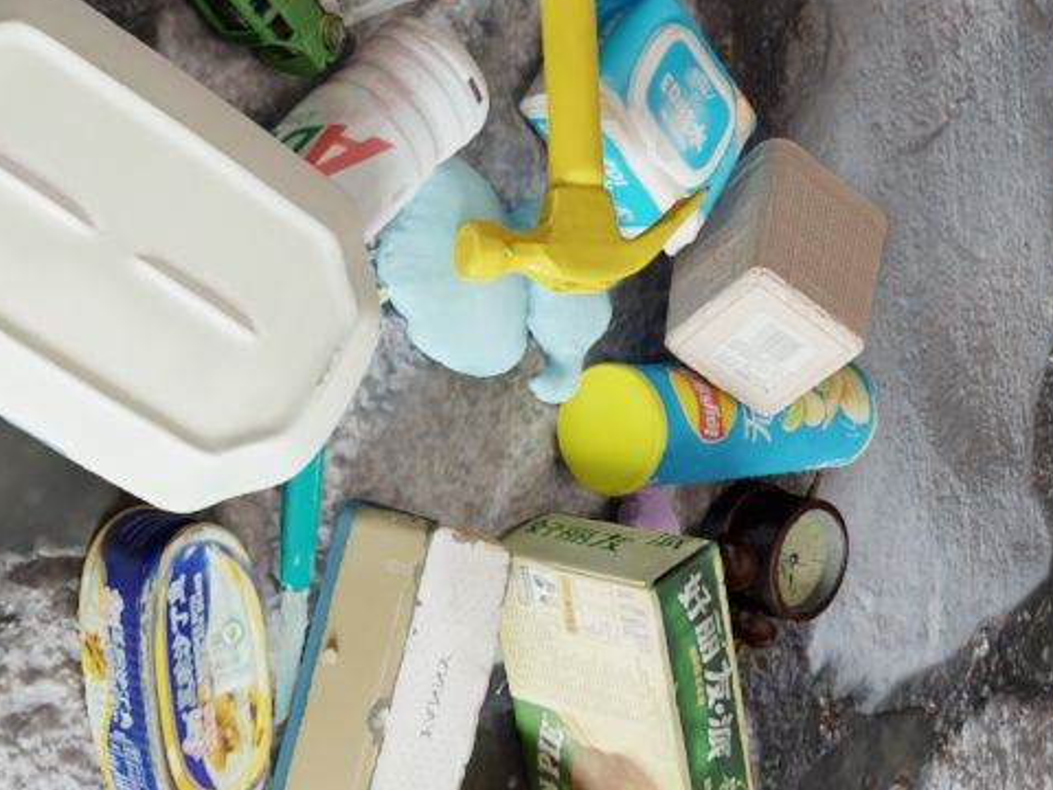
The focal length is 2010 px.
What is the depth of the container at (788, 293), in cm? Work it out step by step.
Opposite edges: (849, 184), (714, 384)
Actual span across the line of sight ≈ 13.1 cm
Span in pixels = √((849 - 714)² + (384 - 184)²) = 241 px
Depth = focal length · actual span / span in pixels = 2010 · 13.1 / 241 = 109.3 cm
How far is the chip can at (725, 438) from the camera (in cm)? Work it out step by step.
Opposite edges: (556, 428), (875, 428)
Actual span across the line of sight ≈ 18.1 cm
Span in pixels = 875 - 556 = 319 px
Depth = focal length · actual span / span in pixels = 2010 · 18.1 / 319 = 114.0 cm
